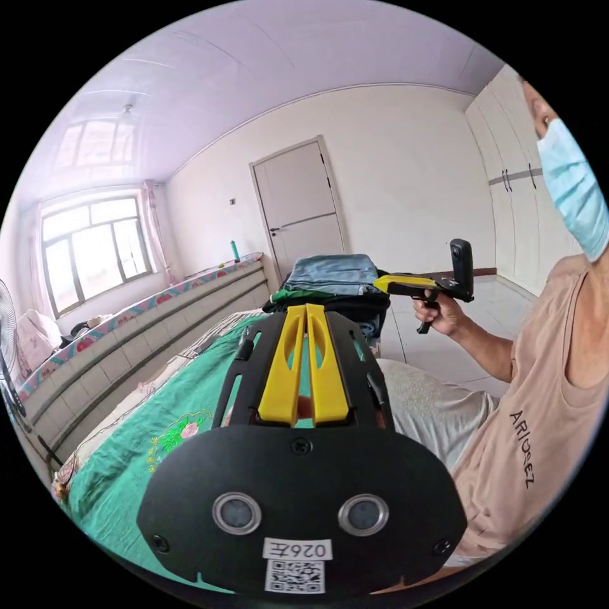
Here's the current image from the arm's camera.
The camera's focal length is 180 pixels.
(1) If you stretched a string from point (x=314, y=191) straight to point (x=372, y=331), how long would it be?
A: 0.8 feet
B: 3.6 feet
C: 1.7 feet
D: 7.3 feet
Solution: D
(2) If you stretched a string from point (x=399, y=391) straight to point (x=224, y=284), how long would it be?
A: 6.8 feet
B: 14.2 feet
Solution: A
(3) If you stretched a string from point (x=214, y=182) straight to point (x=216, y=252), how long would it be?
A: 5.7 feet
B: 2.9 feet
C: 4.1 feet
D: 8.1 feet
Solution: C
